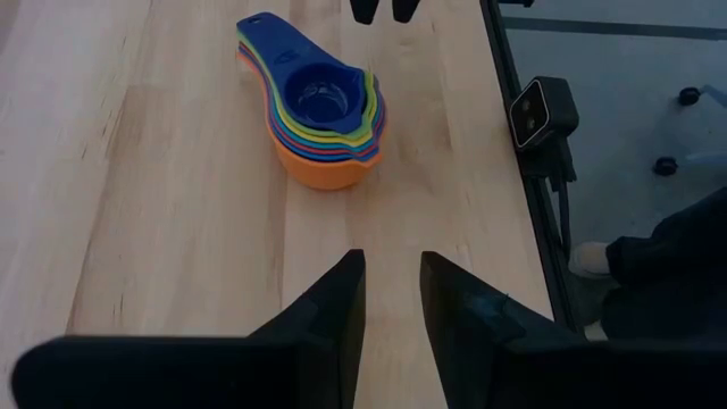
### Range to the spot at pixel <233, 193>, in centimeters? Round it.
Somewhere near 29 cm.

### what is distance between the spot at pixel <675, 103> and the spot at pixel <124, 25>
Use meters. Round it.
My estimate is 1.82 m.

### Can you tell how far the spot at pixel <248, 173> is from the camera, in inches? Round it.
It's roughly 12 in from the lens.

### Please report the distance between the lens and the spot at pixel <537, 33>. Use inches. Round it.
Somewhere near 59 in.

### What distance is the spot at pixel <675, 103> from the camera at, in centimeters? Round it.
Roughly 143 cm from the viewpoint.

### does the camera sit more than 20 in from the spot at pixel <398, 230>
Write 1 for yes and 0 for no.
0

